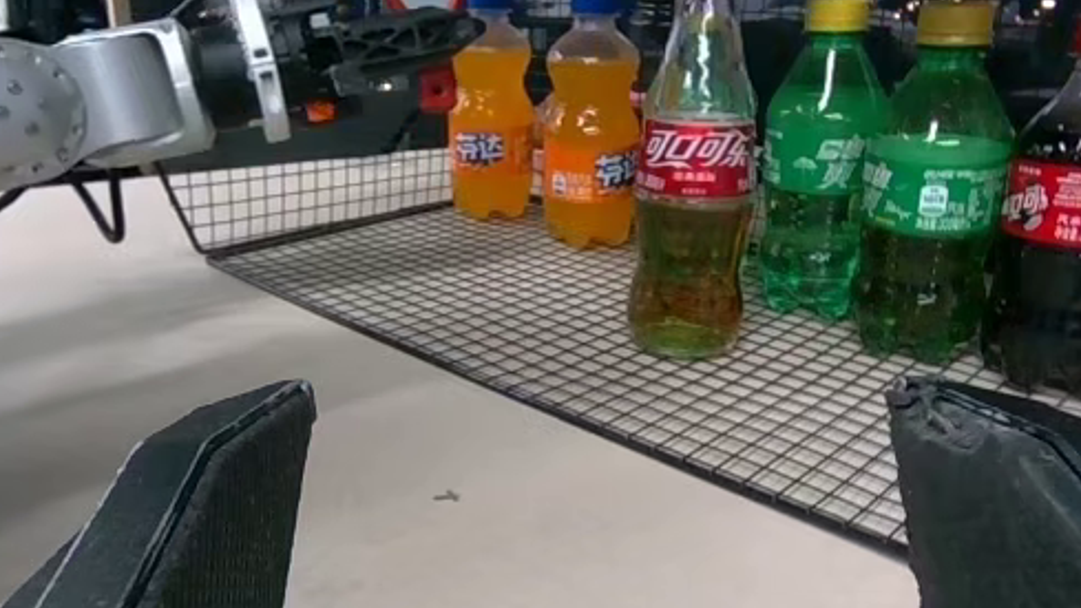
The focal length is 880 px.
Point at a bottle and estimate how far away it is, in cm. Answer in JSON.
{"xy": [697, 133], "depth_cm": 37.3}
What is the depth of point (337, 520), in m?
0.289
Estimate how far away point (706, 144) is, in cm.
37.2
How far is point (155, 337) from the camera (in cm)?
42.8
